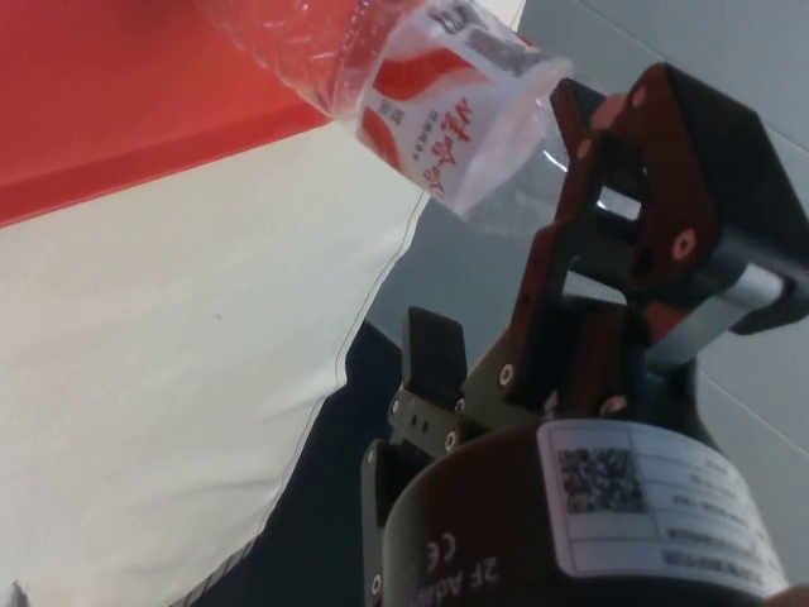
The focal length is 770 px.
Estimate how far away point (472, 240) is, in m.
1.553
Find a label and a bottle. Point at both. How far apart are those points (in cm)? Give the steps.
Label: pixel (453, 68), depth ≈ 26.1 cm
Bottle: pixel (431, 81), depth ≈ 26.4 cm
Gap across the image ≈ 0.8 cm
Depth gap = 26.4 - 26.1 = 0.3 cm
Straight-line distance = √(gap across the image² + depth gap²) = √(0.8² + 0.3²) = 0.9 cm
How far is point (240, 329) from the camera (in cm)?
61.8
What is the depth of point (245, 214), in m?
0.503
